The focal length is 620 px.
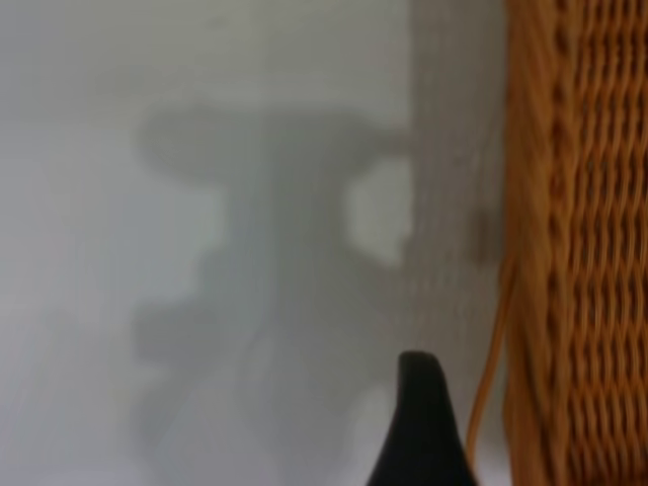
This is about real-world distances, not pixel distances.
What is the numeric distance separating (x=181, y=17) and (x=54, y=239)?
4.09 inches

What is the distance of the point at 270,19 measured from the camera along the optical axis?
257 millimetres

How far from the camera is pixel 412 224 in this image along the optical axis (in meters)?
0.27

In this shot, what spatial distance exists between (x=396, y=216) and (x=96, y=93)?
133 millimetres

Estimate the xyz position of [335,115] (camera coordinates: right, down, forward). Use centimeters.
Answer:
(0.2, -5.7, 26.2)

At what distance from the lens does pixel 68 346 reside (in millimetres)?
256

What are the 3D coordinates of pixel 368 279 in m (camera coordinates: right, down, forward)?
(0.016, 0.013, 0.267)

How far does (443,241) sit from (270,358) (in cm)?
9.0

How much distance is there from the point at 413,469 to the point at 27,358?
21.7 centimetres

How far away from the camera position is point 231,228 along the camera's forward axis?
260 millimetres

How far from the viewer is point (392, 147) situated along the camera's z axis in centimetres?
26.5

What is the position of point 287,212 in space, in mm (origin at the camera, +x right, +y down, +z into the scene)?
(-19, -16, 262)

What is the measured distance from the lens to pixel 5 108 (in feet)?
0.82

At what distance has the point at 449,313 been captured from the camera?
272 mm

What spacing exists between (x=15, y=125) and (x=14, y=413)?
0.384 ft

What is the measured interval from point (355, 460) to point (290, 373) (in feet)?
0.16

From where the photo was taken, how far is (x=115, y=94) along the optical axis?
25.3 cm

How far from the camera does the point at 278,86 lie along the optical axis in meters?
0.26
